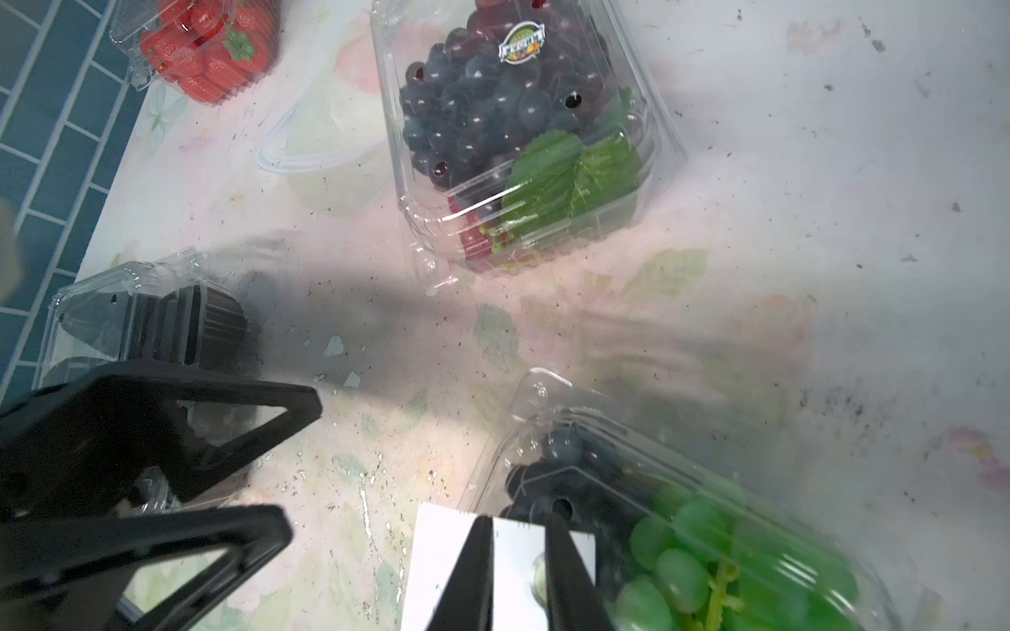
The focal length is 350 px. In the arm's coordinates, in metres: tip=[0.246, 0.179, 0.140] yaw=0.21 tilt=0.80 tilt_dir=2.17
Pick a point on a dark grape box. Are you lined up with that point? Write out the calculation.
Dark grape box: at (534, 143)
Where the gripper would land if lowered straight down: (566, 491)
Error right in the picture: about -0.006 m
Error up in the picture: about 0.150 m
Picture right, in the arm's axes = (cos(yaw), sin(yaw)) = (cos(0.21), sin(0.21)) = (0.978, 0.208)
Picture up, in the arm's axes = (-sin(yaw), cos(yaw)) = (-0.208, 0.978)
Move = error right * picture right + error up * picture up = -0.006 * (0.978, 0.208) + 0.150 * (-0.208, 0.978) = (-0.037, 0.145) m
New position = tip + move = (0.246, 0.179) + (-0.037, 0.145) = (0.209, 0.324) m
Length of the move = sqrt((-0.037)^2 + 0.145^2) = 0.150 m
Lined up (within 0.02 m)? 0.150 >= 0.02, so no
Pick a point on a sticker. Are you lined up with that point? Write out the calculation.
Sticker: at (521, 47)
Where the gripper would land if lowered straight down: (566, 491)
Error right in the picture: about -0.013 m
Error up in the picture: about 0.207 m
Picture right, in the arm's axes = (cos(yaw), sin(yaw)) = (cos(0.21), sin(0.21)) = (0.978, 0.208)
Picture up, in the arm's axes = (-sin(yaw), cos(yaw)) = (-0.208, 0.978)
Move = error right * picture right + error up * picture up = -0.013 * (0.978, 0.208) + 0.207 * (-0.208, 0.978) = (-0.056, 0.200) m
New position = tip + move = (0.246, 0.179) + (-0.056, 0.200) = (0.190, 0.379) m
Length of the move = sqrt((-0.056)^2 + 0.200^2) = 0.208 m
Lined up (within 0.02 m)? 0.208 >= 0.02, so no
